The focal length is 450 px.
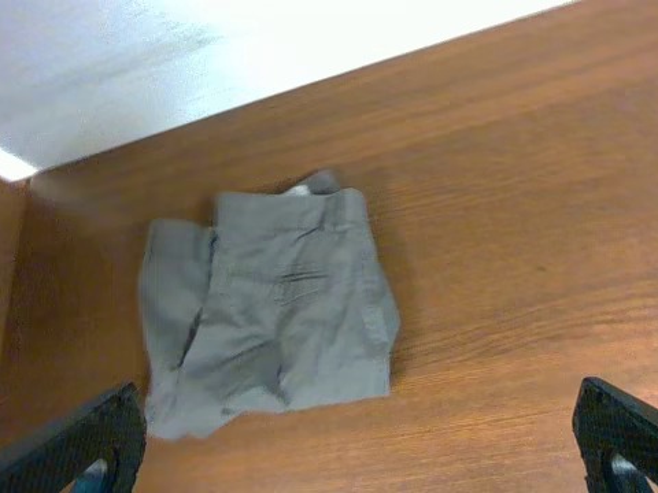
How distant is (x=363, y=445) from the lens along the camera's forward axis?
455 millimetres

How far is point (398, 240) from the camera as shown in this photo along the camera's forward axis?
20.46 inches

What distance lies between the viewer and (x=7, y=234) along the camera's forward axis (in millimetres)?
712

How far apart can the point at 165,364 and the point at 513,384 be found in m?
0.358

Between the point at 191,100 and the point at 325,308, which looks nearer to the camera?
the point at 325,308

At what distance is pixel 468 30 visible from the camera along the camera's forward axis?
23.08 inches

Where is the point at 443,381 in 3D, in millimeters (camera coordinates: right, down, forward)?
(119, 139, 451)

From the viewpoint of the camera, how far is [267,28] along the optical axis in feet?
1.827

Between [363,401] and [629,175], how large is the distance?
37.7 centimetres

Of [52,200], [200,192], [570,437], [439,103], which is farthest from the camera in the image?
[52,200]

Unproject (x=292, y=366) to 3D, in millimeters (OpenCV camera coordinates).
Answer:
(-35, 118, 442)

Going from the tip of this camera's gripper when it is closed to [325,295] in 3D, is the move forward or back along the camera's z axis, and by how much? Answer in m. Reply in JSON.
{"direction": "forward", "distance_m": 0.360}

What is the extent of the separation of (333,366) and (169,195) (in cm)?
37.7

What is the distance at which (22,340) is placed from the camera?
2.142 feet

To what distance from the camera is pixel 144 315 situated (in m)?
0.502

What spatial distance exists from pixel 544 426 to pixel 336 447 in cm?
20.9

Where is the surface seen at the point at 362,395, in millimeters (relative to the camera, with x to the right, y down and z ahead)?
(34, 147, 439)

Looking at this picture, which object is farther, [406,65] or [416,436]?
[406,65]

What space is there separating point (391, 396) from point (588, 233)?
0.271 m

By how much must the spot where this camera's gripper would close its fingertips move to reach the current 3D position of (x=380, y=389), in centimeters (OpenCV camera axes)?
(4.5, 10.7, 34.1)

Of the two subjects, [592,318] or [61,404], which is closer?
[592,318]

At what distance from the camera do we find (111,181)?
27.81 inches

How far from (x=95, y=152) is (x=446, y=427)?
66.8cm

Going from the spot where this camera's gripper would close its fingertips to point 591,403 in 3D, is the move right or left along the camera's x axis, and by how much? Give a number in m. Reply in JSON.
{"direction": "right", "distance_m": 0.047}

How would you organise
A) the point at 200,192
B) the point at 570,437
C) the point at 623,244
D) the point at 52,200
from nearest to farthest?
the point at 570,437
the point at 623,244
the point at 200,192
the point at 52,200

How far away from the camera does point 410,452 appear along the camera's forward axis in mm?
439

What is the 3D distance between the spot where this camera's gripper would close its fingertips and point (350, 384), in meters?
0.352
